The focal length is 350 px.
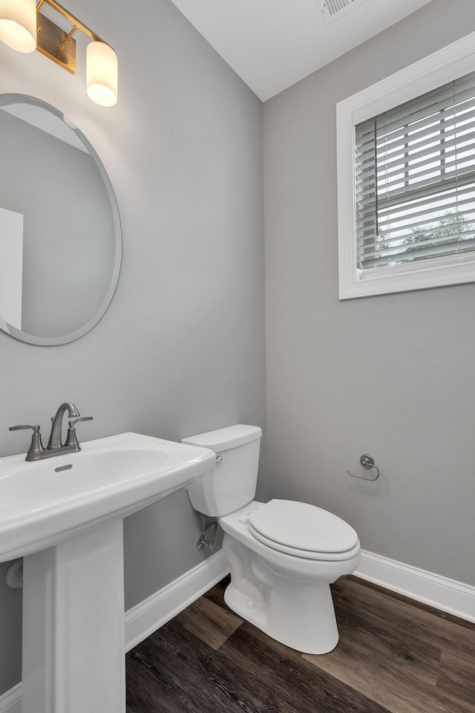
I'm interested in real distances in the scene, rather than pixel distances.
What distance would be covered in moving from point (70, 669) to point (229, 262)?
163cm

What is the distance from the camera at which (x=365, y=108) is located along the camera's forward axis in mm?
1721

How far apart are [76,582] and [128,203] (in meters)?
1.24

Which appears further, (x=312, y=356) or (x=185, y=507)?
(x=312, y=356)

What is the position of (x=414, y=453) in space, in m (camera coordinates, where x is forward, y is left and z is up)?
(1.57, -0.81, -0.44)

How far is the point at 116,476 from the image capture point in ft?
3.43

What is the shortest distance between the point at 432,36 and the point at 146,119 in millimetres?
1319

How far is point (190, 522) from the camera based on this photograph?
156 centimetres

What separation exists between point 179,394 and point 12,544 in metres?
0.98

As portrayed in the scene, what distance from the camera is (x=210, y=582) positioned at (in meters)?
1.62

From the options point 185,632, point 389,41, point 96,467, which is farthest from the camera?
point 389,41

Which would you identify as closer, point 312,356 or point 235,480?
point 235,480

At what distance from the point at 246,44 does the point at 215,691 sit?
8.95ft

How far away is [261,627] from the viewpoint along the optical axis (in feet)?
4.46

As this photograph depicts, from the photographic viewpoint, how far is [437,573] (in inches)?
59.4

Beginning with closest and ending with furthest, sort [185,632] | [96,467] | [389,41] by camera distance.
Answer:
[96,467], [185,632], [389,41]

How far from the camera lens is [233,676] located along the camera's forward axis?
116 centimetres

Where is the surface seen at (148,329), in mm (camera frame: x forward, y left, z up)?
(1404, 363, 110)

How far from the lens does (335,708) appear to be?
106 centimetres

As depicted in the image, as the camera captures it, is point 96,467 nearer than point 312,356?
Yes

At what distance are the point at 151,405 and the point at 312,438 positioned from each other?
37.1 inches

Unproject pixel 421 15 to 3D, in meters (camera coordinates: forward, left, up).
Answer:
(1.56, -0.83, 1.54)

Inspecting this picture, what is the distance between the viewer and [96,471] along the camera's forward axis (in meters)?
1.04
